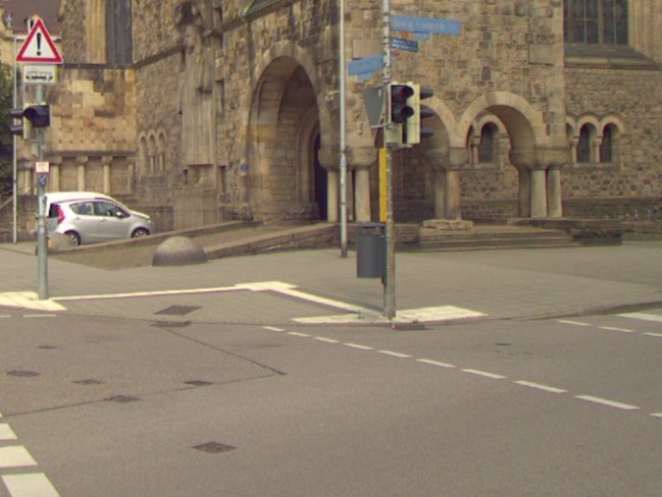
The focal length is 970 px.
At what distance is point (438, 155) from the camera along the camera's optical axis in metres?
27.4

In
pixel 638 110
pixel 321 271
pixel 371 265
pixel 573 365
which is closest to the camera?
pixel 573 365

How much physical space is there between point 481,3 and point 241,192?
867 centimetres

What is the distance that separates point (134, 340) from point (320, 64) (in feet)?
52.5

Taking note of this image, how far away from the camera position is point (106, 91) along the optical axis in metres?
37.9

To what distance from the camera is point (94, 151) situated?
124 ft

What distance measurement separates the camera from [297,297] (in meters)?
16.2

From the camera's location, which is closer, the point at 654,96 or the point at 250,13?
the point at 250,13

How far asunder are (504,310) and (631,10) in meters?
28.5

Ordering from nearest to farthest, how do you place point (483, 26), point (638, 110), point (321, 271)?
point (321, 271)
point (483, 26)
point (638, 110)

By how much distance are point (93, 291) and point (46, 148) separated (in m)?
22.5

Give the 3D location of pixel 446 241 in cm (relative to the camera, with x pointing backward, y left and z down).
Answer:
(-2509, -266, -19)

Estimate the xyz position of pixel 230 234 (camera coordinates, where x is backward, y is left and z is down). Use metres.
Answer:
(-28.09, 2.85, -0.38)

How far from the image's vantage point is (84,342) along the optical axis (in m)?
10.6

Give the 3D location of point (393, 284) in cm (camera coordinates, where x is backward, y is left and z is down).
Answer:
(-1761, -98, 58)

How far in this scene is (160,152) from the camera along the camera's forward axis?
36725 mm

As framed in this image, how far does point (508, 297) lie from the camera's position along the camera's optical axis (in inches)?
629

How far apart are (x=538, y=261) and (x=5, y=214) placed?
22.0 metres

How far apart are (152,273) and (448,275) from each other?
566cm

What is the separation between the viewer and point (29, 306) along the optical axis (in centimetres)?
1468

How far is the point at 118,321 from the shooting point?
13.1m

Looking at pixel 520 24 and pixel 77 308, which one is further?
pixel 520 24

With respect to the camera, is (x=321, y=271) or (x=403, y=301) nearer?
(x=403, y=301)
